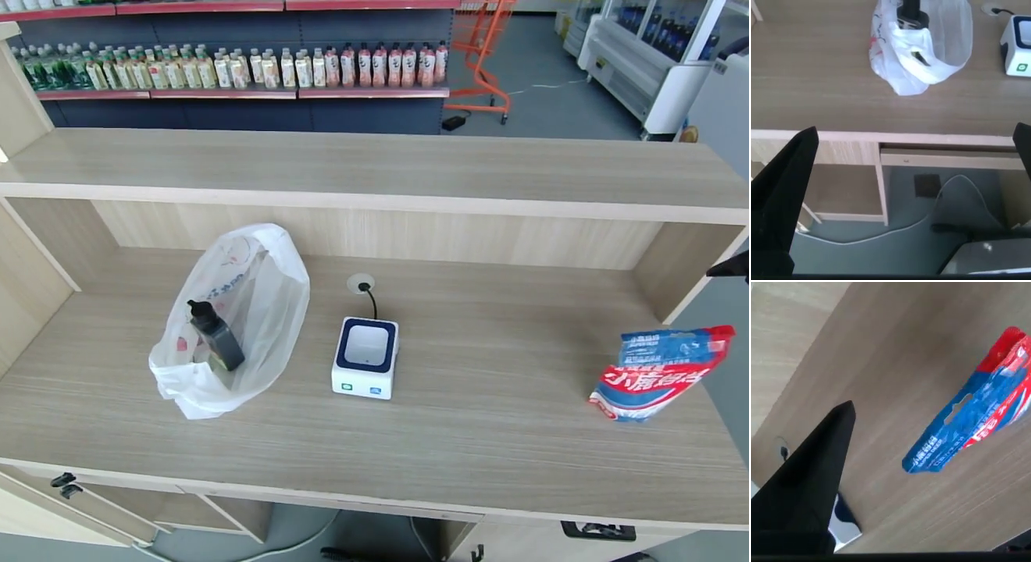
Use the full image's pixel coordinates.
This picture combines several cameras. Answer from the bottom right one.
Q1. Work out how far the pouch at pixel 984,414 is from the spot at pixel 979,535. Report lengths in inches. No need to be exact.
A1. Approximately 10 inches.

Q2. Work out how far the spot at pixel 1009,524 is from the spot at pixel 755,297. Report lengths in inches. No need to be exact.
A2. Approximately 19 inches.

Q3. Work out how far the spot at pixel 916,410 is from the spot at pixel 767,421. Report lengths in inches. No need to be exact.
A3. Approximately 15 inches.

Q4. Work out how far the spot at pixel 857,438 is from the spot at pixel 952,479. Report lengths in inches. No need to be exact.
A4. Approximately 7 inches.

Q5. Is the spot at pixel 1009,524 or is the pouch at pixel 984,414 the farther one from the camera?
A5. The spot at pixel 1009,524.

Q6. How far does the spot at pixel 916,410 lie from the point of view of this shot (inches)? No need to be exact.
A6. That's 16 inches.

Q7. Which is nearest the camera out of the spot at pixel 755,297 and the spot at pixel 857,438?
A7. The spot at pixel 755,297.

Q8. How far off is the spot at pixel 979,535 from whoever took this picture (inches)? No need to be exact.
A8. Depth: 14 inches.

